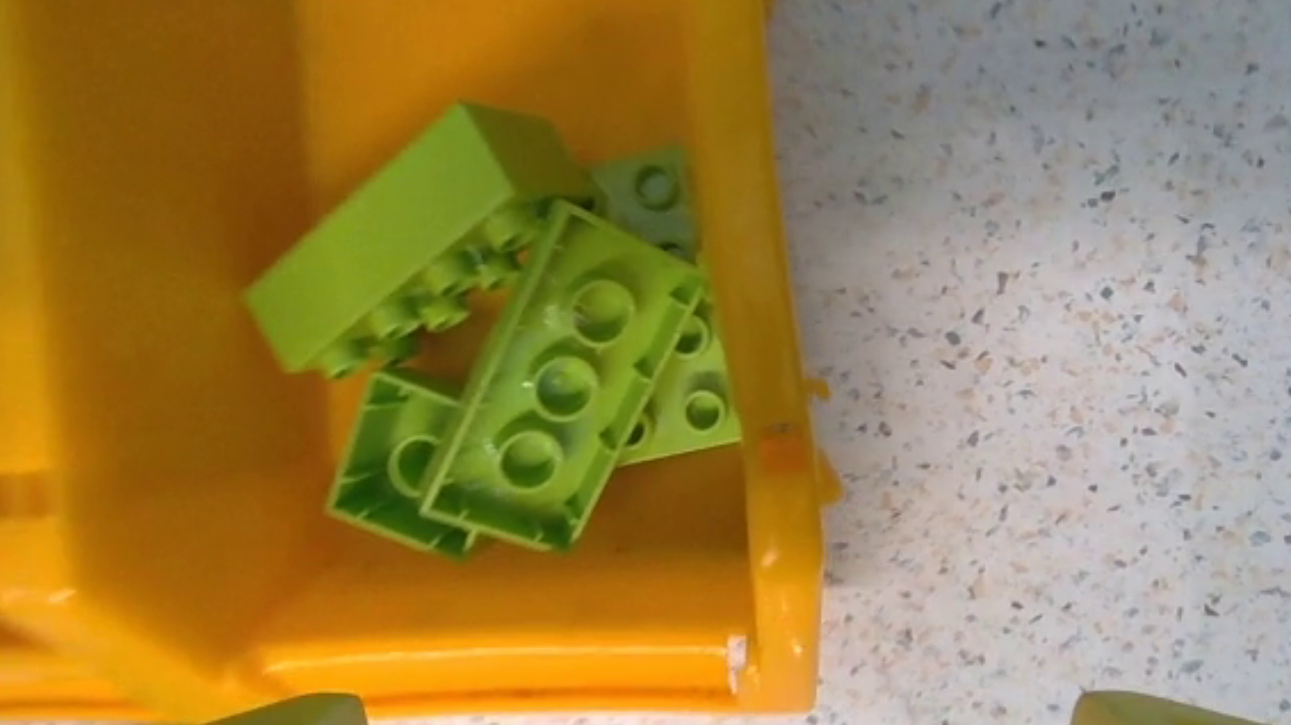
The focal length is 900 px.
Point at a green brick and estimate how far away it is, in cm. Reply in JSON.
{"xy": [439, 226], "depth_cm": 15.9}
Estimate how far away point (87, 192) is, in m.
0.141
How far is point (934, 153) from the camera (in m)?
0.192
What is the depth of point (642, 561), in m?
0.192
